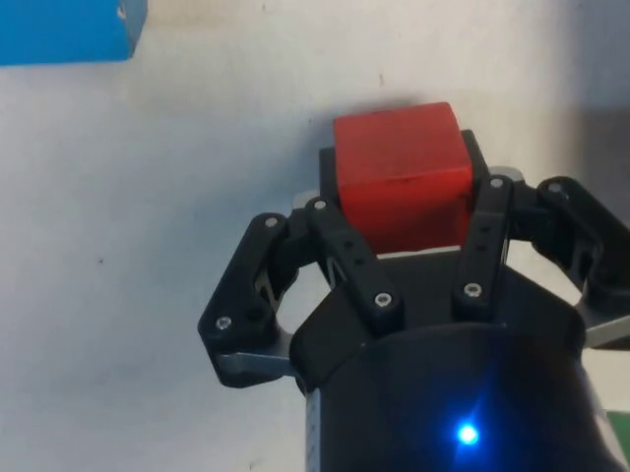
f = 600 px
**Question:** ok so point (207, 256) and point (555, 21), which one is further away from the camera in this shot
**Answer:** point (207, 256)

**Question:** Measure how far point (133, 337) and point (166, 201) are from each other. I need it in cm.
**Answer:** 10.3 centimetres

**Question:** Point (155, 195) is how far from the camera (cm)?
**Answer:** 28.6 centimetres

